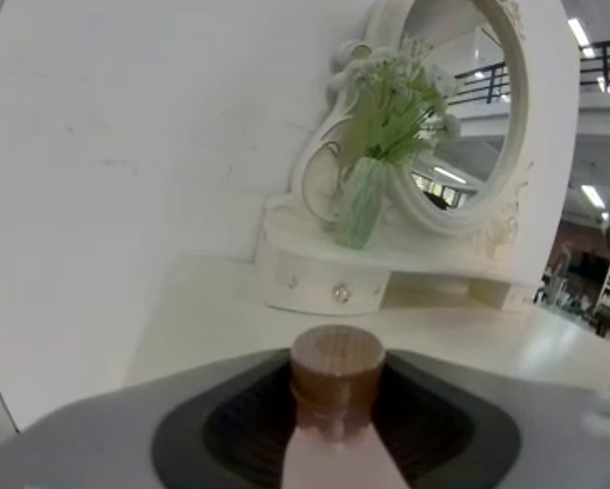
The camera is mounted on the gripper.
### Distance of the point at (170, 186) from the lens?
38 cm.

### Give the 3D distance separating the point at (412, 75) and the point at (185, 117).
34 cm.

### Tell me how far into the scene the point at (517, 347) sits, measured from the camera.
35 cm.

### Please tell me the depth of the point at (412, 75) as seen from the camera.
26 cm.

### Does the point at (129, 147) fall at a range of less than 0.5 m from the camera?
Yes.

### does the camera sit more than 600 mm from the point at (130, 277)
No.

